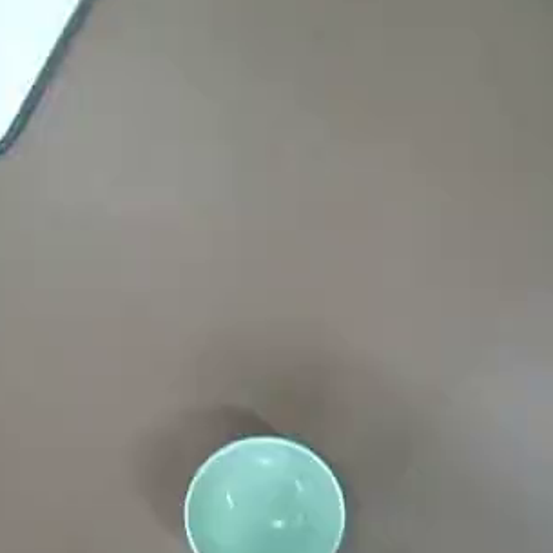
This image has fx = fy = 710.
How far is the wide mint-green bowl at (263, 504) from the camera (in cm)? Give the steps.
Physical span ≈ 12.2 cm
Edges: (185, 515), (343, 515)
Apparent span = 343 - 185 = 158 px
Depth = focal length × physical span / apparent span = 710 × 12.2 / 158 = 54.8 cm
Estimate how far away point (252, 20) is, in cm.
54.1
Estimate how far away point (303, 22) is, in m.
0.540
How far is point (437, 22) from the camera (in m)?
0.538
